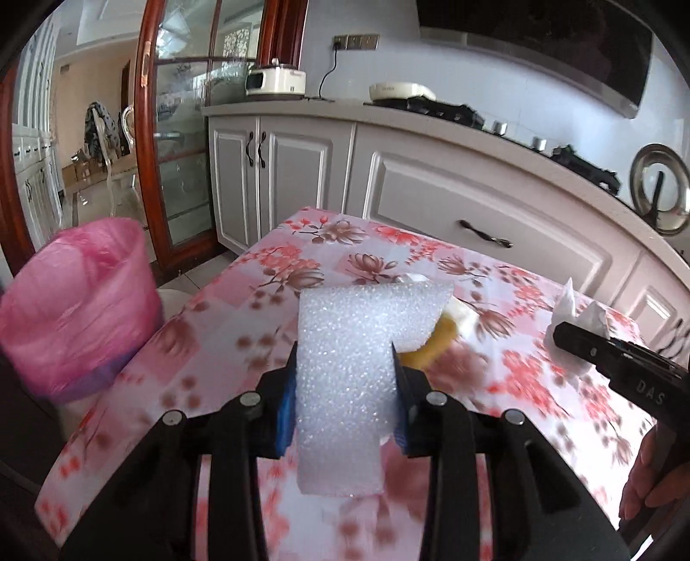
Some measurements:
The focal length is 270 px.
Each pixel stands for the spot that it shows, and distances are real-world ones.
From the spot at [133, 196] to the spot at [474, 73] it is 302.6cm.
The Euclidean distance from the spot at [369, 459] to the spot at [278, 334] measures 17.3cm.
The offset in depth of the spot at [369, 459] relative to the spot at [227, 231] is -107.5cm.
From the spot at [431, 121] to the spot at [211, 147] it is 93.3cm.
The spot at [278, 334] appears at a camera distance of 23.6cm.
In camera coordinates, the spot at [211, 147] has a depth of 93.2cm.
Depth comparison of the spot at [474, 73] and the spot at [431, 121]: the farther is the spot at [474, 73].
